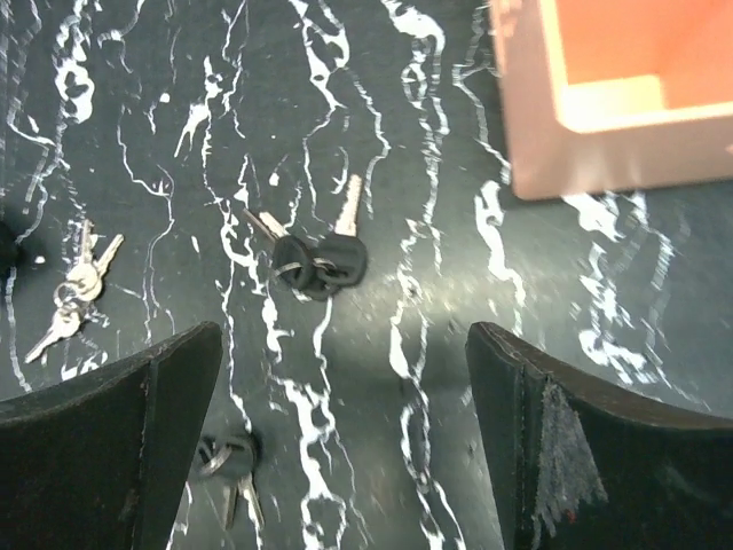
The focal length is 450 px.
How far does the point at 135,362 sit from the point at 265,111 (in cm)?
20.3

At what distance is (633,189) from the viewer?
0.23m

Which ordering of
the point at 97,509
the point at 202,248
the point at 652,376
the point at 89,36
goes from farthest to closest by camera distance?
the point at 89,36
the point at 202,248
the point at 652,376
the point at 97,509

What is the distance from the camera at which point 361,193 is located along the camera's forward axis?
0.25 m

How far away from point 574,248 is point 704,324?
73mm

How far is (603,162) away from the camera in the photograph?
190 mm

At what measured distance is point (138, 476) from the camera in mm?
92

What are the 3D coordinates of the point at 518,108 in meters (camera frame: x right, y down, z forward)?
(0.074, -0.083, 0.219)

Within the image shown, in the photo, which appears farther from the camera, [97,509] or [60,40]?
[60,40]

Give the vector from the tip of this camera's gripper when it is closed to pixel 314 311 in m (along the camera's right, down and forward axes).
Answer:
(-0.021, 0.001, 0.100)

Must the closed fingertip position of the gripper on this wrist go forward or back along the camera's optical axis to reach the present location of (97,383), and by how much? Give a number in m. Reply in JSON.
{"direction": "back", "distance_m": 0.061}

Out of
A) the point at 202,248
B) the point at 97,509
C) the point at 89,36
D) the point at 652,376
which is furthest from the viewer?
the point at 89,36

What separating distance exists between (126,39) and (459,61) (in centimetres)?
21.0

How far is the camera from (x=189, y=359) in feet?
0.39

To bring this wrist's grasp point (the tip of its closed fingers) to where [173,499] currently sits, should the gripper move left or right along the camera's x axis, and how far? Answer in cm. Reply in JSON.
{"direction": "left", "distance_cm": 3.9}

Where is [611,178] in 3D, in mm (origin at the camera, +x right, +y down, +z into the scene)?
(116, -48, 213)

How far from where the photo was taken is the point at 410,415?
23.6cm

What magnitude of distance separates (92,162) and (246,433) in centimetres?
19.2

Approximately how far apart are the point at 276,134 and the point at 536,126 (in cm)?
14.7

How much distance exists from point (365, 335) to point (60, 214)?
0.20 meters

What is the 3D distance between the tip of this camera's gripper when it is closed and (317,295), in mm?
100

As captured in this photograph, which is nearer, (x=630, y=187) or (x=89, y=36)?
(x=630, y=187)

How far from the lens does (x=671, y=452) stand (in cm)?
5.3

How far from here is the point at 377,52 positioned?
10.28 inches

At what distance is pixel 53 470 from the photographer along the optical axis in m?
0.07

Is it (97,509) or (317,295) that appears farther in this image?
(317,295)

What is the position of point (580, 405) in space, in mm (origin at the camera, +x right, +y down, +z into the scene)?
(36, 21, 76)
